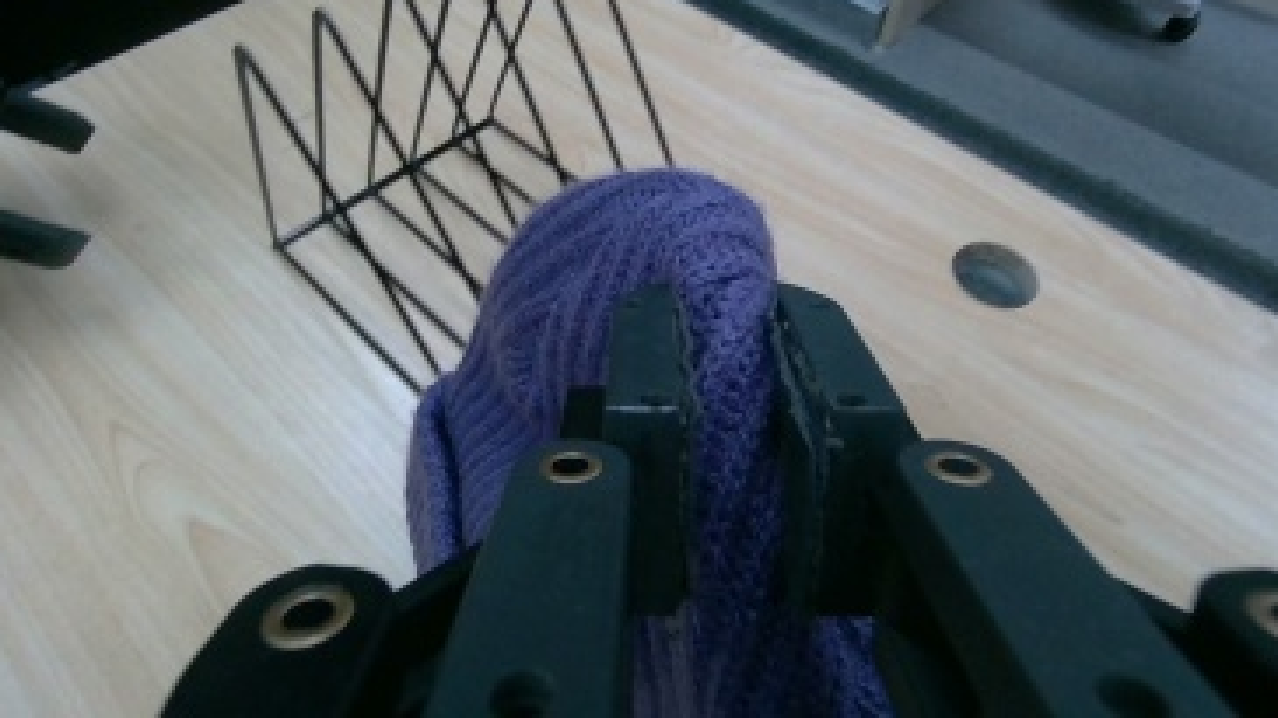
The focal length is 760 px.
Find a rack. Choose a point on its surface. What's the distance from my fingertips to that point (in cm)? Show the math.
Where the fingertips would meet: pixel (717, 341), depth ≈ 11.2 cm
Rack: pixel (428, 152), depth ≈ 47.8 cm
Forward = object depth - fingertip depth = 47.8 - 11.2 = 36.6 cm
Right of the fingertips ≈ -15.2 cm
Down from the fingertips ≈ -9.7 cm
Total distance = √(forward² + right² + down²) = √(36.6² + (-15.2)² + (-9.7)²) = 40.8 cm
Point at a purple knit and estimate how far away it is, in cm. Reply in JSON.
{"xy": [765, 674], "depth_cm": 8.9}
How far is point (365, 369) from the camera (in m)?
0.384
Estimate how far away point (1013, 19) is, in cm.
162.8
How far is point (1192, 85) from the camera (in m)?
1.508
